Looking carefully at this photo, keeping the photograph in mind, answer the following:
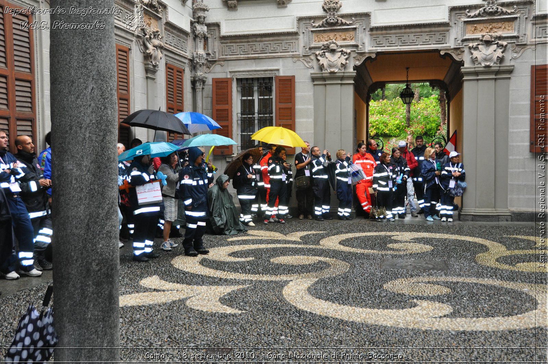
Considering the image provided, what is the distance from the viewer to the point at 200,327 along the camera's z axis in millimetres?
4402

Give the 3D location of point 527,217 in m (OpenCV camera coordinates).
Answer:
(6.16, 0.86, 11.93)

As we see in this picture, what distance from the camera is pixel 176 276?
20.7ft

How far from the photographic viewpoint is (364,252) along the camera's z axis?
309 inches

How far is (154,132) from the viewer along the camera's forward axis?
1154cm

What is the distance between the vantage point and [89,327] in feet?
9.45

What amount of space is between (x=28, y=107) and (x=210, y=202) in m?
3.66

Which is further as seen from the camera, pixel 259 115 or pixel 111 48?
pixel 259 115

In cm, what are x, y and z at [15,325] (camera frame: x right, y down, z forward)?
(-236, 131, 450)

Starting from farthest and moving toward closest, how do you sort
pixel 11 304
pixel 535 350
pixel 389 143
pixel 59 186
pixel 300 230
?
pixel 389 143 → pixel 300 230 → pixel 11 304 → pixel 535 350 → pixel 59 186

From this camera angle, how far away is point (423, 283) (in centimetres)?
589

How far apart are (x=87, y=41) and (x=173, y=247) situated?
609 cm

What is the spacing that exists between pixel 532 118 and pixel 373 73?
246 inches

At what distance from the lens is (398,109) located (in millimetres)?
43094

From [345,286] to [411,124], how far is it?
129 feet

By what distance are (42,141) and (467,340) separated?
691 centimetres

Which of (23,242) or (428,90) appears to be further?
(428,90)

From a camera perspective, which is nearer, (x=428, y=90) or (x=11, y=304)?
(x=11, y=304)

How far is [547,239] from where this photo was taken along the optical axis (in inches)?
320

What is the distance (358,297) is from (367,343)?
52.2 inches

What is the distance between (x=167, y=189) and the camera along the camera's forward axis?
8.58 meters

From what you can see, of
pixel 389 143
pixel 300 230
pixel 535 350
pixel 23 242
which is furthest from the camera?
pixel 389 143

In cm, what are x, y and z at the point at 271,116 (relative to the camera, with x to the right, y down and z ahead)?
(-8, -180, 1347)
